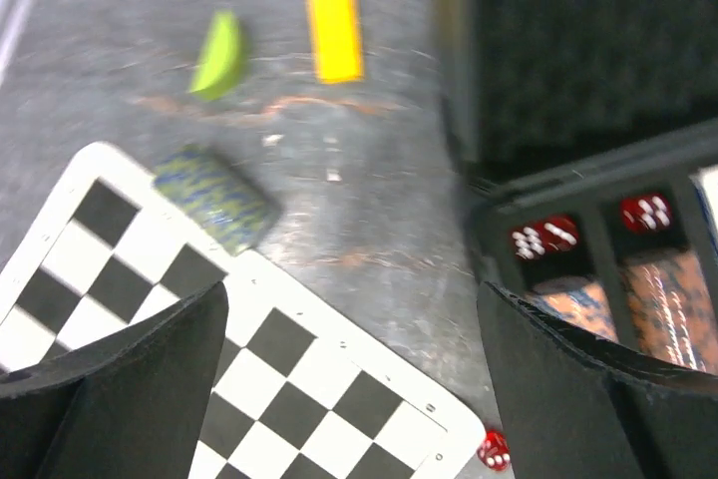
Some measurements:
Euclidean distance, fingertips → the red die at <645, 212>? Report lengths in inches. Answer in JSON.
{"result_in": 7.5}
